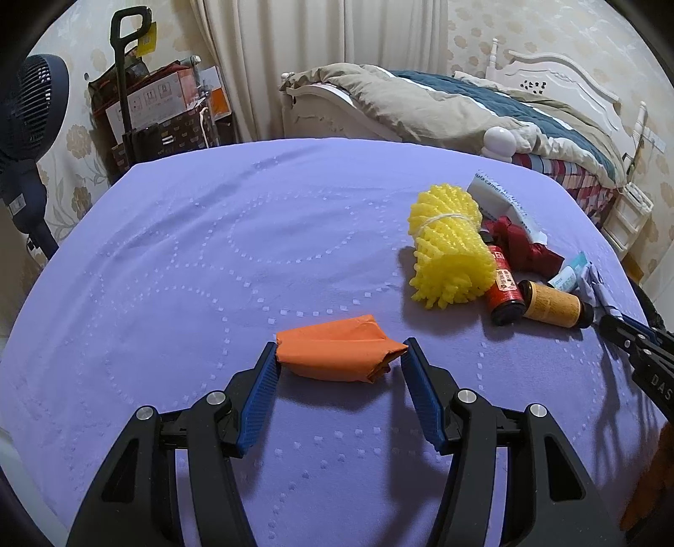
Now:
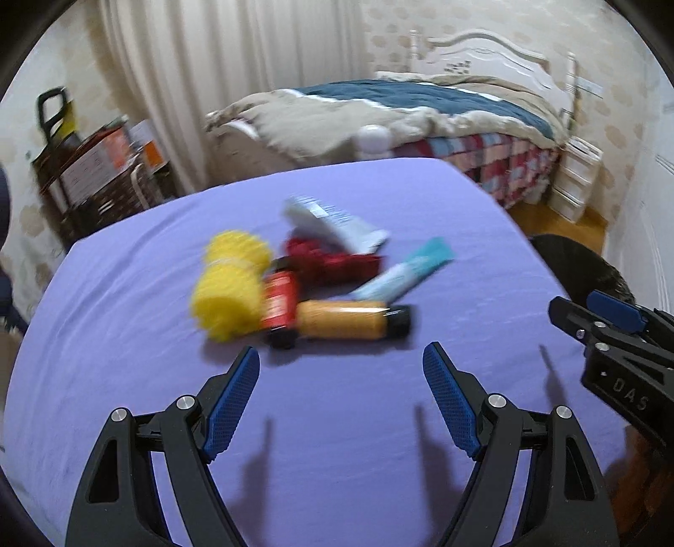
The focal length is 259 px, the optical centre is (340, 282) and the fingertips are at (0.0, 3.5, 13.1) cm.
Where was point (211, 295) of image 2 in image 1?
[464, 251]
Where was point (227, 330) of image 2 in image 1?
[457, 293]
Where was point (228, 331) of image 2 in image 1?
[456, 295]
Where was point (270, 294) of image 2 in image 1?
[497, 266]
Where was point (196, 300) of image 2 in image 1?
[445, 252]
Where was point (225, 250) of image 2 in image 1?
[456, 205]
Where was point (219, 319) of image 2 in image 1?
[459, 279]
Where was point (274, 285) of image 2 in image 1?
[496, 258]
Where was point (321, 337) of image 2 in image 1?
[530, 317]
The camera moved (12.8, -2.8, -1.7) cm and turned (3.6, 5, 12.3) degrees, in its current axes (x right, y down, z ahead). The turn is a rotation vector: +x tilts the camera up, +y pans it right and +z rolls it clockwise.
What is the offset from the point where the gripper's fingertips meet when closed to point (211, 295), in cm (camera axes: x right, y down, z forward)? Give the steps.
Match in image 1: (464, 251)
Lens distortion: too large to triangulate
Depth by eye ≈ 14.3 cm
Right of the camera ≈ -7.8 cm
Down from the camera ≈ 0.8 cm
Offset = (right, down, depth) - fingertips = (-7.8, 0.8, 14.3) - (0.0, 3.5, 13.1) = (-7.8, -2.7, 1.2) cm
Between the fingers? no
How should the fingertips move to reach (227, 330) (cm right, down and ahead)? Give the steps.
Match in image 1: (457, 293)
Lens distortion: too large to triangulate
Depth by eye ≈ 15.6 cm
Right of the camera ≈ -7.4 cm
Down from the camera ≈ 3.1 cm
Offset = (right, down, depth) - fingertips = (-7.4, 3.1, 15.6) - (0.0, 3.5, 13.1) = (-7.4, -0.4, 2.5) cm
Between the fingers? no
